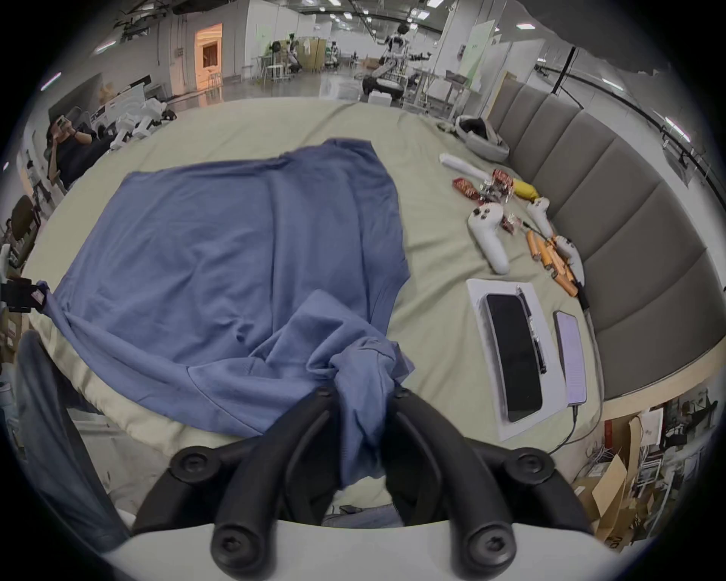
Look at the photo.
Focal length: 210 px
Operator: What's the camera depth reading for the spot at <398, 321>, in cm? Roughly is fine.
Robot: Approx. 22 centimeters.
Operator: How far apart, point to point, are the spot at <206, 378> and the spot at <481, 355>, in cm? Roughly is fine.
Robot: Approx. 28 centimeters.
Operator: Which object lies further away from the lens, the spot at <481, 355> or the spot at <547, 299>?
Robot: The spot at <547, 299>.
